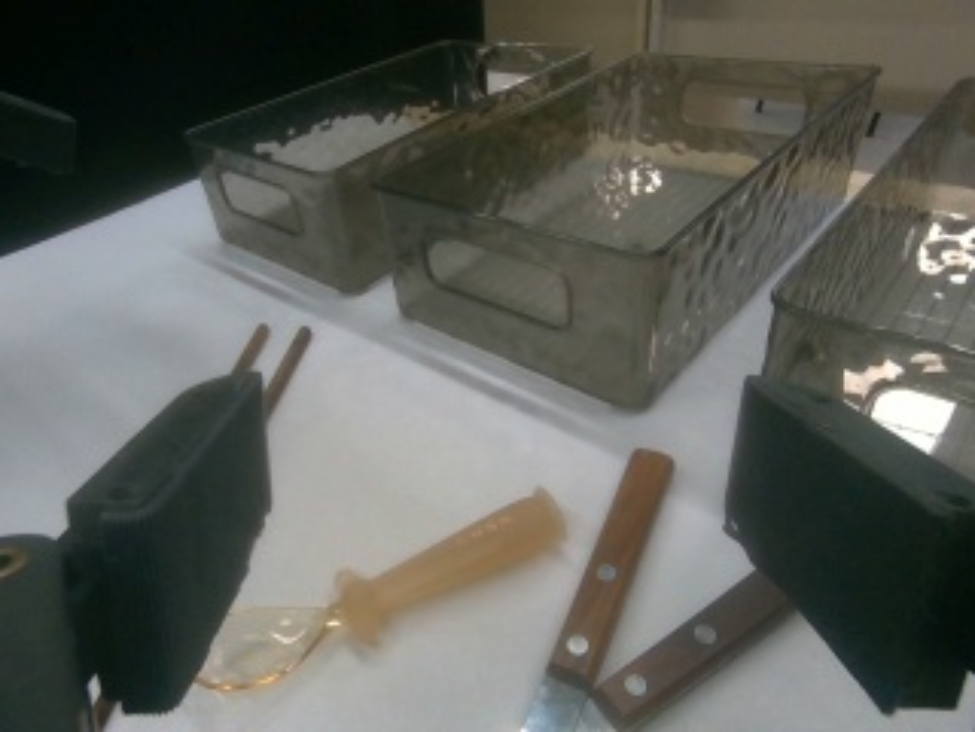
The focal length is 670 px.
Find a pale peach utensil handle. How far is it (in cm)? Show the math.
Pixel: (516, 532)
Endpoints: (339, 616), (554, 501)
Span in pixels = sqrt((554 - 339)**2 + (616 - 501)**2) = 244 px
Actual span ~ 8.2 cm
Distance = focal length * actual span / span in pixels = 670 * 8.2 / 244 = 22.5 cm
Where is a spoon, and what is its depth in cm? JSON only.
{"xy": [269, 635], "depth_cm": 22.0}
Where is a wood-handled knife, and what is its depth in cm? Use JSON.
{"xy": [583, 638], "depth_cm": 19.4}
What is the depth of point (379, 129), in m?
0.548
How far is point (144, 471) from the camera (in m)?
0.071
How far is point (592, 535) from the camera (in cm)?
23.6
